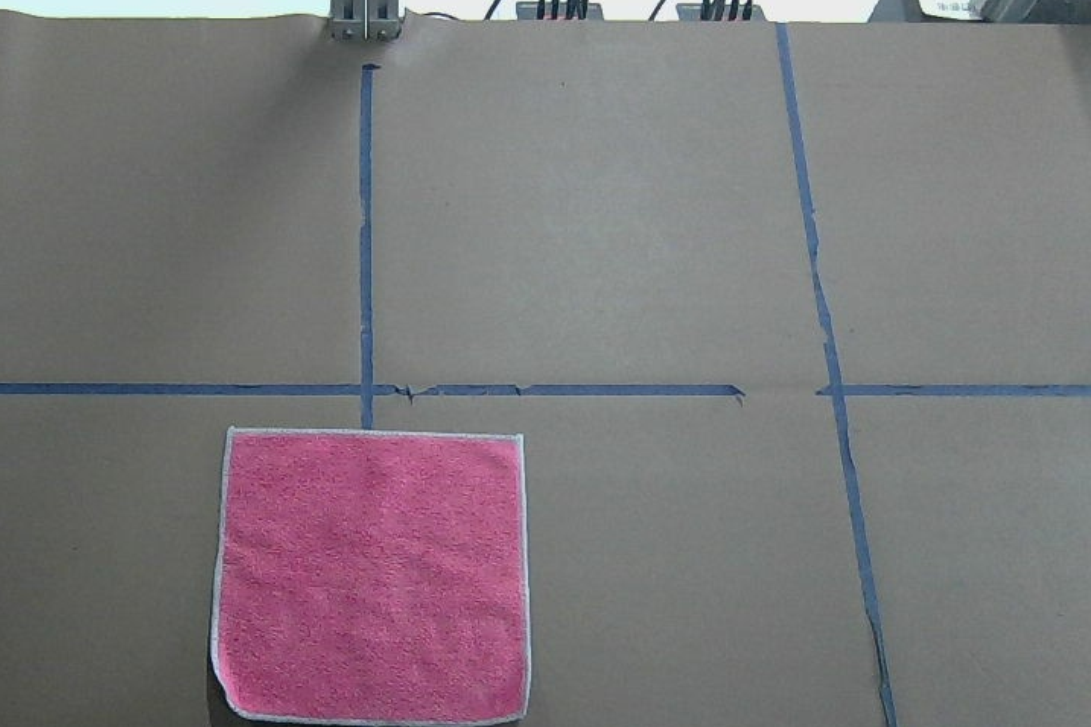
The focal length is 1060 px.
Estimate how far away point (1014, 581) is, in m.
0.84
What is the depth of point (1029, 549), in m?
0.85
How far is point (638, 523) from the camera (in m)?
0.85
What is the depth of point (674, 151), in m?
0.98
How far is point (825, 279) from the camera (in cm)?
93.7
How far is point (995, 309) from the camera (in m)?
0.93
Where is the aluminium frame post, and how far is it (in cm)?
(364, 2), 99.0 cm
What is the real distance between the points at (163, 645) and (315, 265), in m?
0.36
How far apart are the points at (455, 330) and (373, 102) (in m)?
0.26
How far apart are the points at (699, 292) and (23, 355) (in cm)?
58.7
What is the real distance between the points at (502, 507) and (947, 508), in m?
0.36
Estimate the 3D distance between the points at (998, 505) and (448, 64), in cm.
63.2
